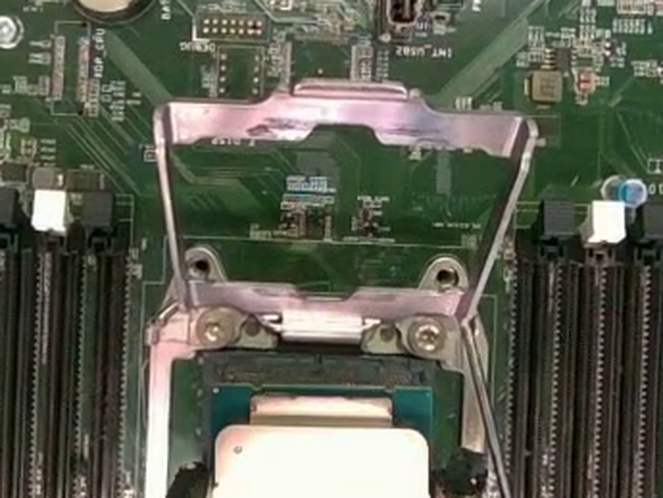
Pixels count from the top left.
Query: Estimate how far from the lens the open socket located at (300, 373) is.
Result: 162 mm
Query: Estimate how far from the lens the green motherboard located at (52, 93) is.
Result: 169 mm
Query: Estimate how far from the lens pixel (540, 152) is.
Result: 177 mm
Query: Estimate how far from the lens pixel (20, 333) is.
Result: 169 mm
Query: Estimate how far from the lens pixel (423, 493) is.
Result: 155 mm
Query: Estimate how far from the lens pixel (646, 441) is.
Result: 179 mm
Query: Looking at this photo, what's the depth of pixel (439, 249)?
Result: 177 mm
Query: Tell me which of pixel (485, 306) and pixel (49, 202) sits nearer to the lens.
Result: Pixel (49, 202)
